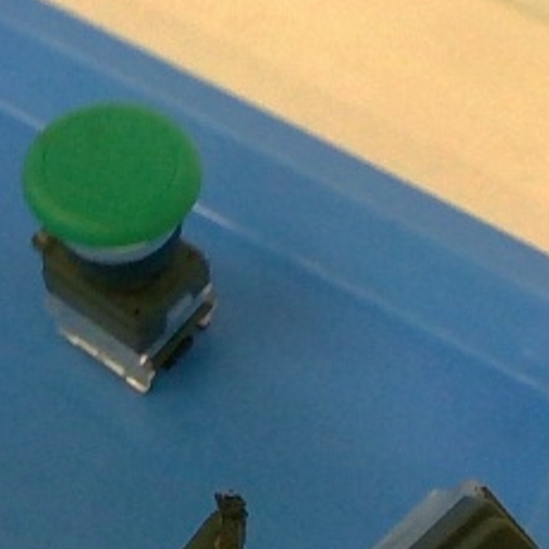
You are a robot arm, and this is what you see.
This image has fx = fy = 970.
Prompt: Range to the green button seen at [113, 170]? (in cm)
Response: approx. 20.5 cm

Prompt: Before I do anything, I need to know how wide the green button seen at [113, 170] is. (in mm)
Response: approx. 36 mm

